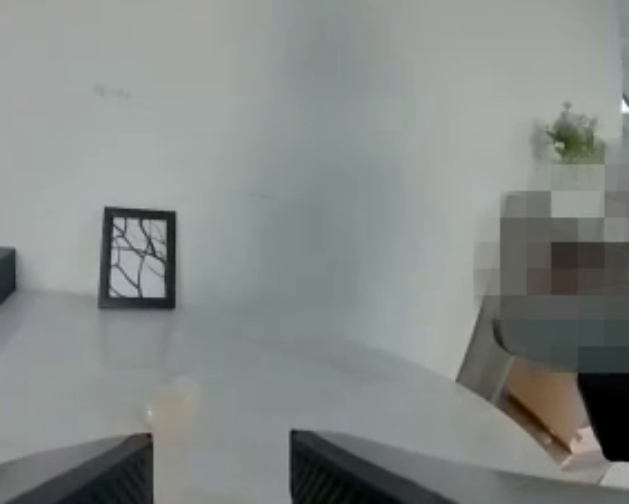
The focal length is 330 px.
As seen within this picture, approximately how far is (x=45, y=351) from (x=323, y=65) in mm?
603

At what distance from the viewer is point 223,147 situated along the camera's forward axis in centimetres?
50.8

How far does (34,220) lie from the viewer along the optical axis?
0.383m

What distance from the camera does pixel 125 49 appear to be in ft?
1.328

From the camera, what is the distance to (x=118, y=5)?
384 millimetres

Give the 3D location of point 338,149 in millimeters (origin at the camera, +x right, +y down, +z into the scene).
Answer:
(47, -183, 608)

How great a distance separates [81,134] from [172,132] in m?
0.138

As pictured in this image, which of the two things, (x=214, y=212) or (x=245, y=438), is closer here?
(x=245, y=438)

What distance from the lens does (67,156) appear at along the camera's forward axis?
1.291ft

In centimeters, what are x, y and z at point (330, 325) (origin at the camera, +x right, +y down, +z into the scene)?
(3.4, 14.7, 67.7)

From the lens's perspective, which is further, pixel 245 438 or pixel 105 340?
pixel 105 340

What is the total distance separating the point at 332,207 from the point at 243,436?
45.0cm

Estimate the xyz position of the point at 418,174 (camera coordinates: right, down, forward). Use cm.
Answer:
(22.0, -16.1, 71.1)

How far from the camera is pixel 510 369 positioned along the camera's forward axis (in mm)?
829

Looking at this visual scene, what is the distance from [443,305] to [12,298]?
89.2 centimetres

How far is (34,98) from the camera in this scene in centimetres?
35.2

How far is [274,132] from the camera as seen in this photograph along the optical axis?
0.544 meters

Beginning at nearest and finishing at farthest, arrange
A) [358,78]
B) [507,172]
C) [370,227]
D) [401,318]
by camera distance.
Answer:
[358,78], [370,227], [401,318], [507,172]

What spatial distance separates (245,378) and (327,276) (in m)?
0.342

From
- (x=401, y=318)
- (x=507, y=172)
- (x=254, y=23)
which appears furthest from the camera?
(x=507, y=172)

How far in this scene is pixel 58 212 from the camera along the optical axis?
400mm

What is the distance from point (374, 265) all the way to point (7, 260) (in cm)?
65.3
